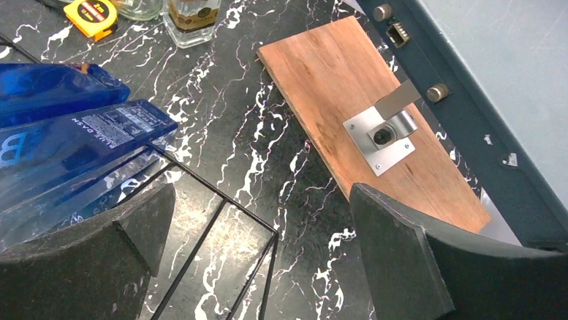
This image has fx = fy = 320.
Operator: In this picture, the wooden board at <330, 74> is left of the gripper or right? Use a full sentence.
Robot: With respect to the fingers, the wooden board at <330, 74> is located on the right.
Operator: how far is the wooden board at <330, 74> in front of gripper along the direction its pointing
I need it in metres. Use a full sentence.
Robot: The forward offset of the wooden board at <330, 74> from the gripper's fingertips along the tool axis is 0.355m.
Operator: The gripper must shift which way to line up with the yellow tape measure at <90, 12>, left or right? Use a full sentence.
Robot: Horizontally, the yellow tape measure at <90, 12> is offset from the gripper to the left.
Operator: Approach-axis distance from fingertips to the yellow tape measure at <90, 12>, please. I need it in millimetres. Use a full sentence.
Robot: Along where the gripper points, the separation between its tips and the yellow tape measure at <90, 12> is 342mm.
